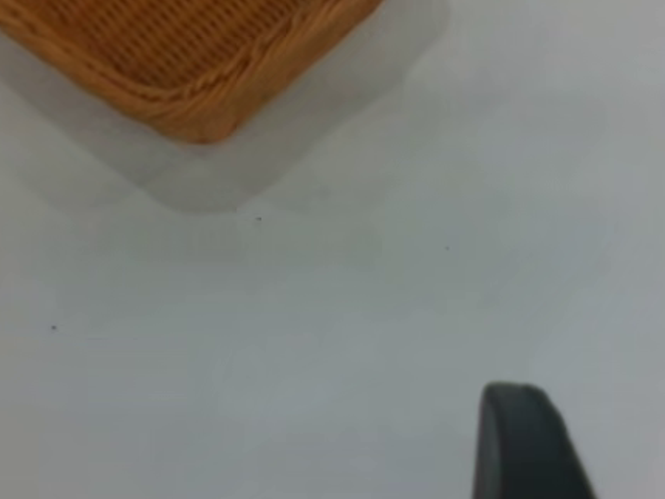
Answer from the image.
Can you tell how far the surface at (426, 346) is from the camera (metres)? Round it. Approx. 0.43 metres.
Of the surface at (364, 169) and the surface at (90, 61), which is a longer way from the camera? The surface at (364, 169).
Depth estimate for the surface at (226, 490), please. I need it in metres. Round it. Approx. 0.40 metres.
Tell me the distance from the viewpoint to the surface at (466, 136). I need it in metres. Round it. Approx. 0.47 metres.
What's the camera's distance to the surface at (167, 235) (metres)? Round it. Approx. 0.45 metres.
